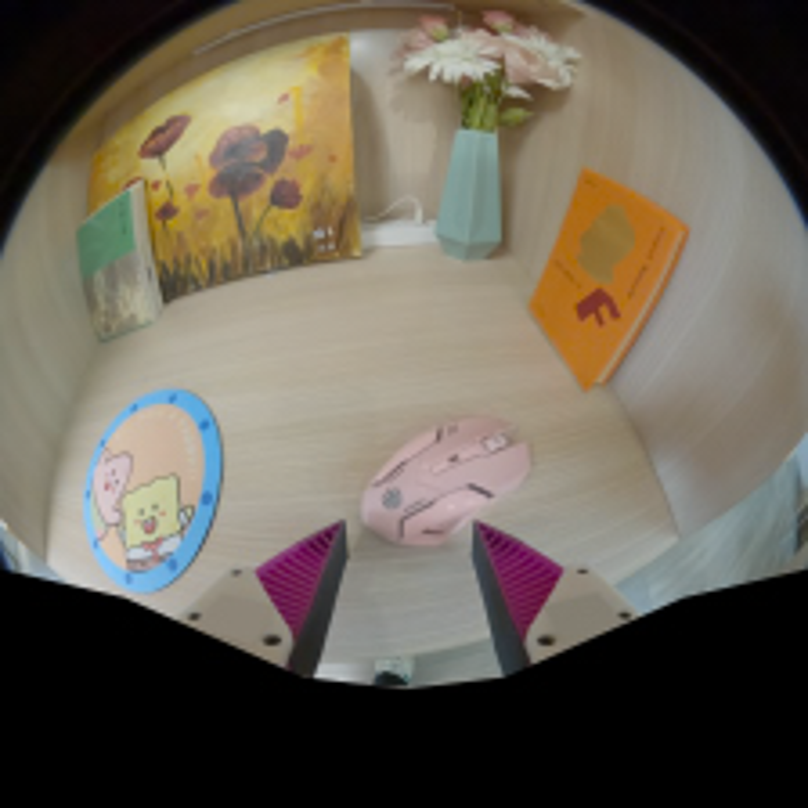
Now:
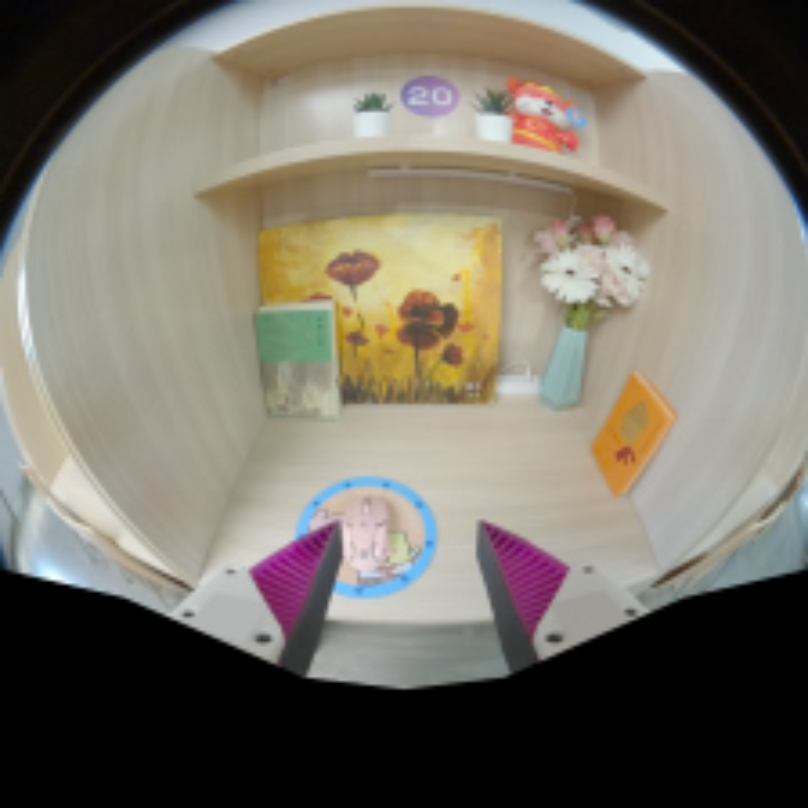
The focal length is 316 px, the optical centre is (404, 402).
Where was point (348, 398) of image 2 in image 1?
[167, 292]
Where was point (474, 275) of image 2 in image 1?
[308, 90]
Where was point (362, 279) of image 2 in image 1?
[170, 143]
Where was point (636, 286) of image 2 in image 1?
[564, 68]
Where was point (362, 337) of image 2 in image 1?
[171, 207]
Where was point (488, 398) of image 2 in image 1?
[351, 248]
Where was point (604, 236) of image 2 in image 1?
[501, 25]
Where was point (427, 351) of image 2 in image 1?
[249, 198]
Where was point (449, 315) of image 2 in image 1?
[274, 144]
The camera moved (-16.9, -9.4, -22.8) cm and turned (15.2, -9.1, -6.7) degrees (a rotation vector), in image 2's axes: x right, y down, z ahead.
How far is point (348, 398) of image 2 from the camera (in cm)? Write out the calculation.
Match in image 1: (167, 292)
Lens distortion: too large to triangulate
Depth ≈ 69.5 cm
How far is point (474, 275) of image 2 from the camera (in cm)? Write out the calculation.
Match in image 1: (308, 90)
Lens distortion: too large to triangulate
Depth ≈ 56.4 cm
